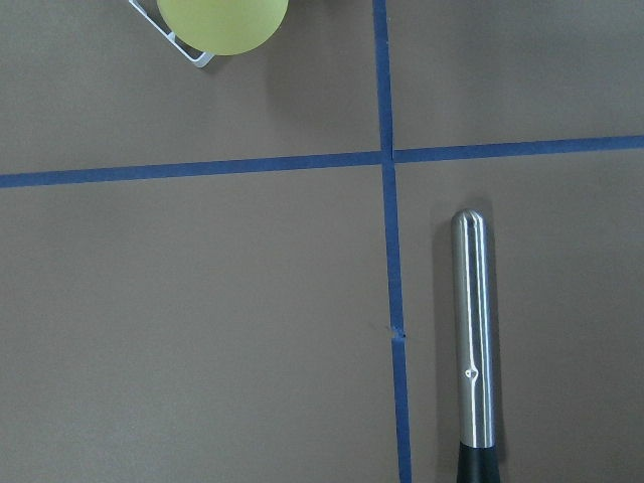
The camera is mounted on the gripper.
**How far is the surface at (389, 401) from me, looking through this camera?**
About 36 centimetres

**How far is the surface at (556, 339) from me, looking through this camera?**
About 36 centimetres

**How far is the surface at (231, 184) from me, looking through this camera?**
About 35 centimetres

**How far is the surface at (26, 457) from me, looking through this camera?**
About 36 centimetres

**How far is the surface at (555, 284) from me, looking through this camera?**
About 35 centimetres

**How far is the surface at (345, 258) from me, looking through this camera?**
About 35 centimetres

